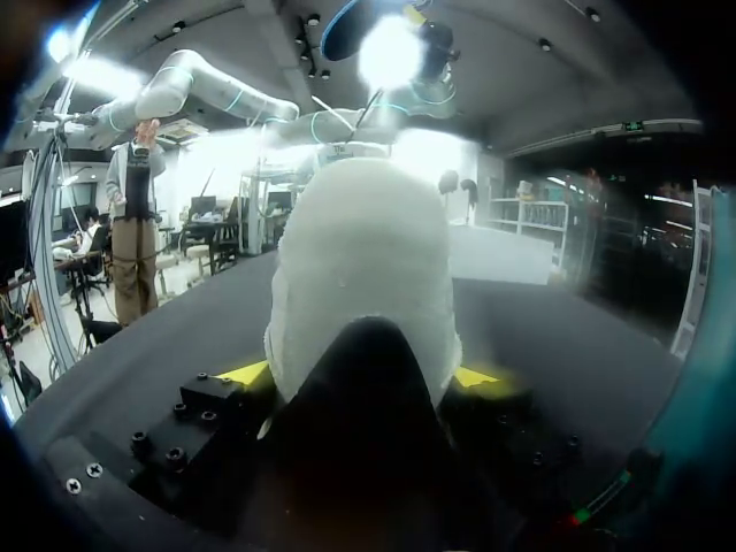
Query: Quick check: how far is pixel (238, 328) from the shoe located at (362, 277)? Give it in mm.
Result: 167 mm.
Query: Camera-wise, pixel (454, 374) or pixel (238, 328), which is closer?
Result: Pixel (454, 374).
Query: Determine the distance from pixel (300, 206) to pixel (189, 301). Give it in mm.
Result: 245 mm.
